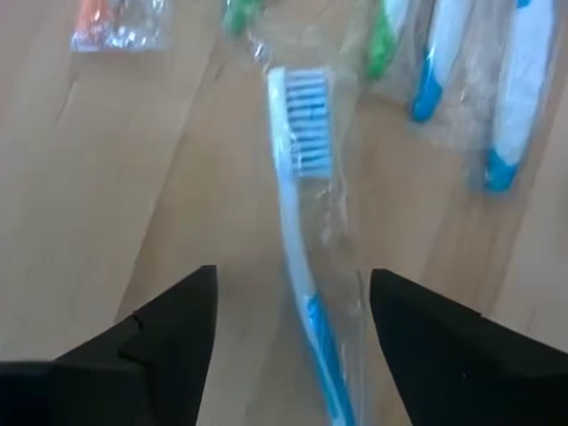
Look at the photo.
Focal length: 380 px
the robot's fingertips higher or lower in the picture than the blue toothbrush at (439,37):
lower
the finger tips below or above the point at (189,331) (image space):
above
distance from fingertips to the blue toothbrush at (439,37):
10 cm
